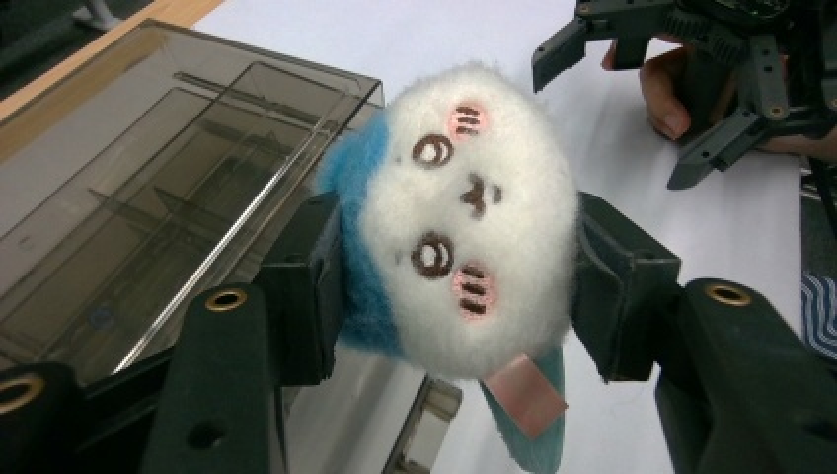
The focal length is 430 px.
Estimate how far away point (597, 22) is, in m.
0.233
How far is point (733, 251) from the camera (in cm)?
25.9
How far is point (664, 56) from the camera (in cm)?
28.1
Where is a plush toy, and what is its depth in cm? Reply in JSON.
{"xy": [449, 178], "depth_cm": 7.3}
